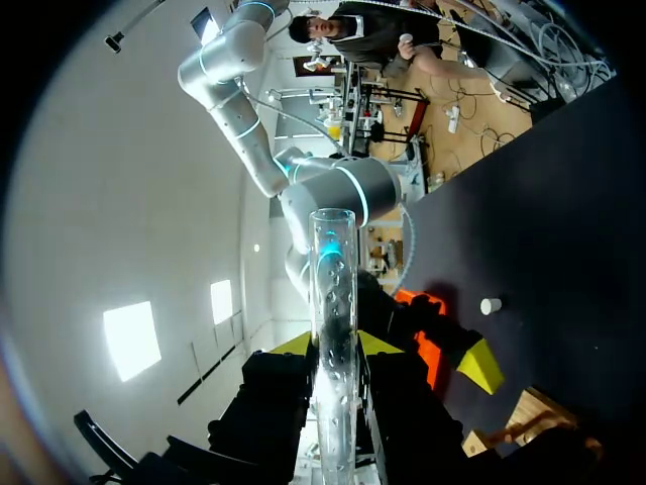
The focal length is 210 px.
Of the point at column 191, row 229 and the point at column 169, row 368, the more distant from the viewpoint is the point at column 191, row 229.
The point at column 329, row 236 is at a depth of 0.10 metres.
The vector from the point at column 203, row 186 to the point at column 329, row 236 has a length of 2.99 metres.
